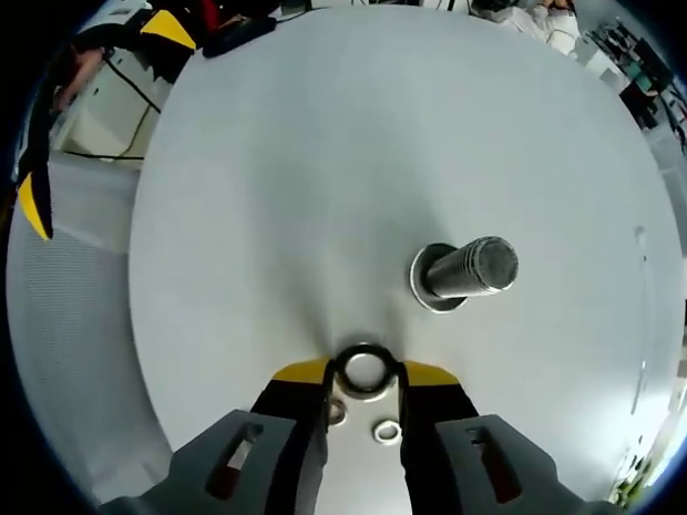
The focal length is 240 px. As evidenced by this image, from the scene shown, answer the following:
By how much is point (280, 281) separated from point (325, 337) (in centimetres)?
4.1

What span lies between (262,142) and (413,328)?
0.540 ft

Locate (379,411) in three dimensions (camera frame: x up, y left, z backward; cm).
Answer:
(-9.1, -2.0, -11.7)

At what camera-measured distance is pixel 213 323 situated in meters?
0.133

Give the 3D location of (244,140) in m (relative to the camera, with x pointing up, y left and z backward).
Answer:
(0.092, 0.078, -0.156)

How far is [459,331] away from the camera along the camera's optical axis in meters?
0.121

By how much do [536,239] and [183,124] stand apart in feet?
1.086

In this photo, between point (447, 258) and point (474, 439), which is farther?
point (447, 258)

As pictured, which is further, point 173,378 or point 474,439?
point 173,378

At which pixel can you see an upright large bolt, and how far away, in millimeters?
(469,270), 72 millimeters

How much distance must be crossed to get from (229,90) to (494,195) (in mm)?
257

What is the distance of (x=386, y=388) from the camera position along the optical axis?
11.7cm

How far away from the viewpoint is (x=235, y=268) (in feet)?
0.452

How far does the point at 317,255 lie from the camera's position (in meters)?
0.135

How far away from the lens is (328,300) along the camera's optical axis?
130 mm

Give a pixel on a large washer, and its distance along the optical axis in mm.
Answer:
(363,370), 122 mm

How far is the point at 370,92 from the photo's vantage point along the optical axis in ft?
0.513

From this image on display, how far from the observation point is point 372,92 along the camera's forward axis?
15.6 cm
